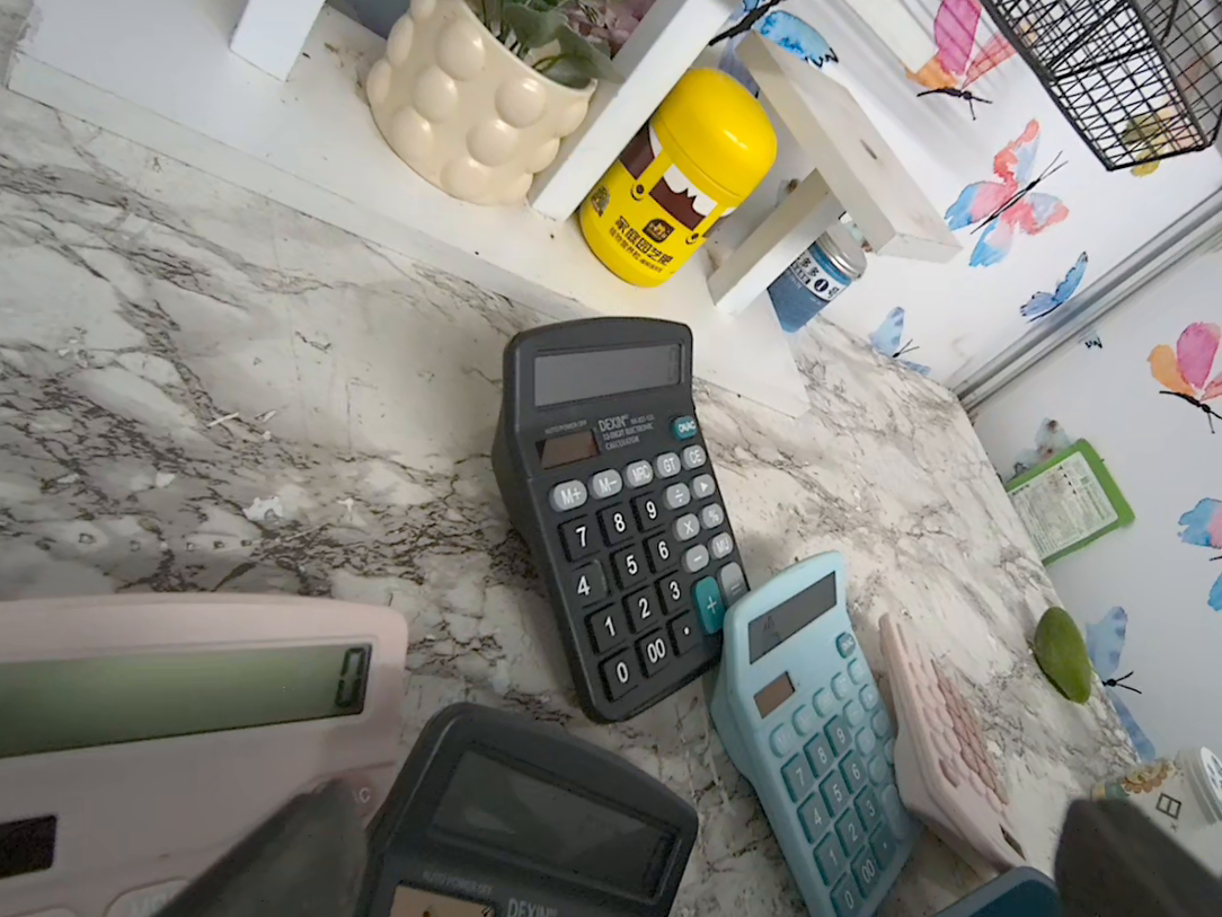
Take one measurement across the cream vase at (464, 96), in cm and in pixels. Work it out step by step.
Actual size ≈ 7.7 cm
Opposite edges: (406, 162), (507, 50)
Size in pixels = √((507 - 406)² + (162 - 50)²) = 151 px
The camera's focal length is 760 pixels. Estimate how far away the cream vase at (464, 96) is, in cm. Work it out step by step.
Distance = focal length × actual size / size in pixels = 760 × 7.7 / 151 = 38.8 cm
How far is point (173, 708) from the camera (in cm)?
18.3
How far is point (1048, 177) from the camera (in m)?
0.740
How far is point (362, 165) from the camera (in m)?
0.365
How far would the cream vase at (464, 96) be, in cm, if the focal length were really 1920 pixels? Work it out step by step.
Distance = focal length × actual size / size in pixels = 1920 × 7.7 / 151 = 97.9 cm
